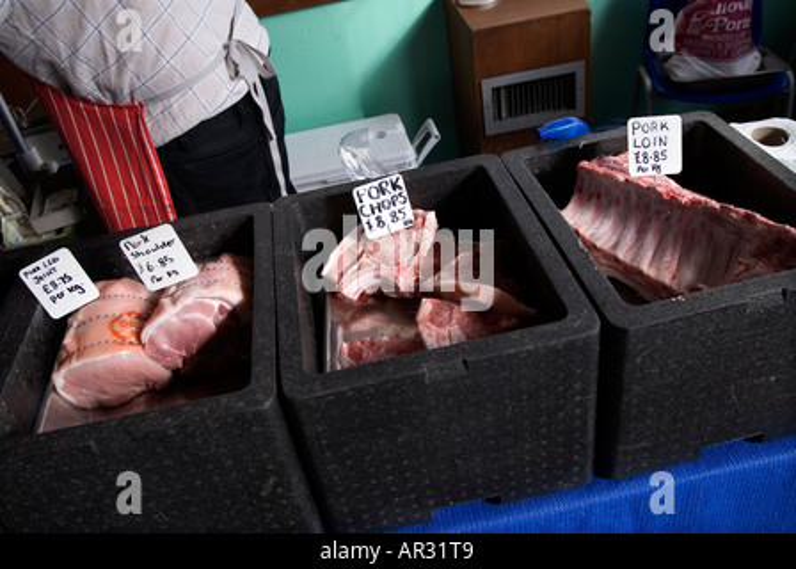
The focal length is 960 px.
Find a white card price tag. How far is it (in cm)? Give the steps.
Position in the image: (59, 283)
Opposite edges: (29, 265), (91, 301)
Apparent span = √((91 - 29)² + (301 - 265)²) = 72 px
Physical span ≈ 11.0 cm
Depth = focal length · physical span / apparent span = 960 · 11.0 / 72 = 146.7 cm
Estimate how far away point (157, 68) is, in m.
1.84
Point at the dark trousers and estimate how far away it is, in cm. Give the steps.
Position in the image: (226, 159)
Opposite edges: (173, 200), (283, 114)
Apparent span = √((283 - 173)² + (200 - 114)²) = 140 px
Physical span ≈ 29.6 cm
Depth = focal length · physical span / apparent span = 960 · 29.6 / 140 = 203.0 cm
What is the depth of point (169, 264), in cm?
149.4
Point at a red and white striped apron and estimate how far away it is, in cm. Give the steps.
Position in the image: (112, 159)
Opposite edges: (39, 82), (159, 223)
Apparent span = √((159 - 39)² + (223 - 82)²) = 185 px
Physical span ≈ 38.2 cm
Depth = focal length · physical span / apparent span = 960 · 38.2 / 185 = 198.2 cm
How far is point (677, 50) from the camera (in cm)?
265.7
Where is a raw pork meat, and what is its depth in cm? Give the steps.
Position in the image: (109, 349)
Opposite edges: (87, 408), (132, 281)
Apparent span = √((132 - 87)² + (408 - 281)²) = 135 px
Physical span ≈ 19.8 cm
Depth = focal length · physical span / apparent span = 960 · 19.8 / 135 = 140.8 cm
